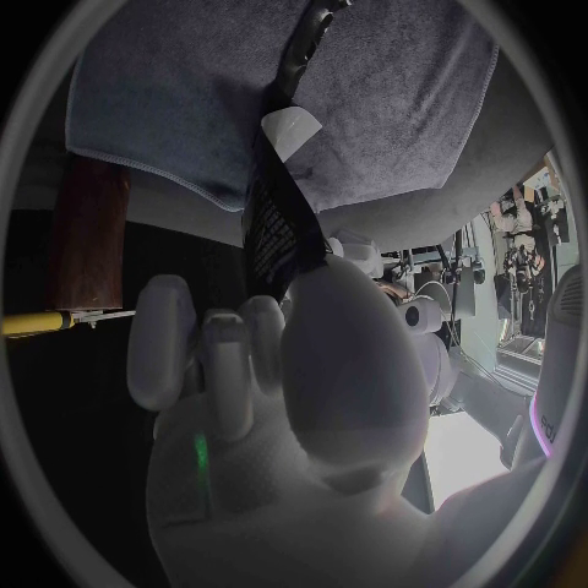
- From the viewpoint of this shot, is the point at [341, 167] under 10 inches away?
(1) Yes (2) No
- 1
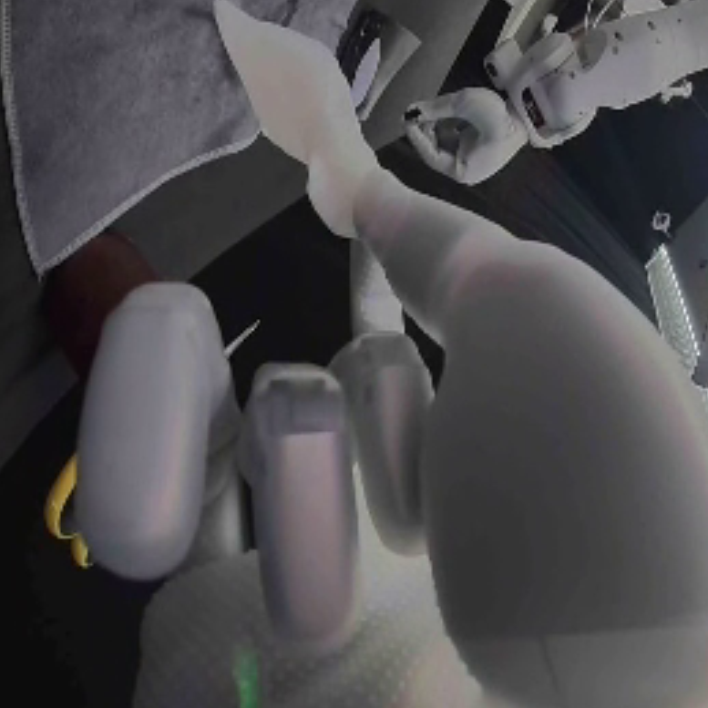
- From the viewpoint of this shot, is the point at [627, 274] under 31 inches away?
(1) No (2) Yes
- 1
